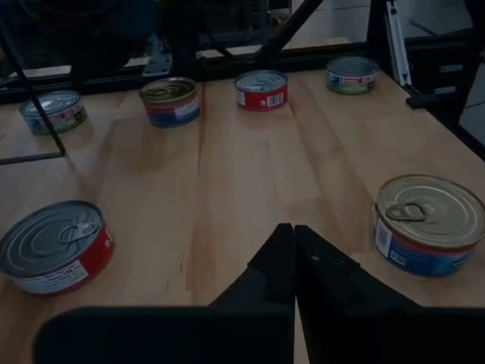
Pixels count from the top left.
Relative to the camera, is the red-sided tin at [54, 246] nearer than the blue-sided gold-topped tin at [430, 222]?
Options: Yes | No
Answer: No
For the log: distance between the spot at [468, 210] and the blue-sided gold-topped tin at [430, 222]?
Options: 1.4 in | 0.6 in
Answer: 1.4 in
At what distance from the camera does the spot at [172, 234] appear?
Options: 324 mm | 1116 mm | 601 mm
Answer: 324 mm
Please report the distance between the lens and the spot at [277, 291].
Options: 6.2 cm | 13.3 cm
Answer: 6.2 cm
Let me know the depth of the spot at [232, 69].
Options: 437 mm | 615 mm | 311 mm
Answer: 615 mm
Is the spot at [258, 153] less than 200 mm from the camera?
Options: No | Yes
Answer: No
